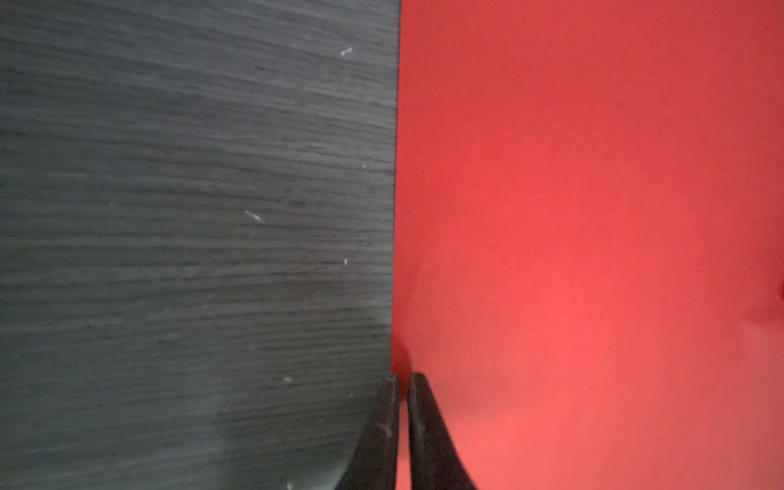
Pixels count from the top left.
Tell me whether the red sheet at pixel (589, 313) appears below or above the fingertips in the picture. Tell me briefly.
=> In the picture, the red sheet at pixel (589, 313) is above the fingertips.
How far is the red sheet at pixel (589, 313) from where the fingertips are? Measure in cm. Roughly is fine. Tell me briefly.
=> About 8 cm.
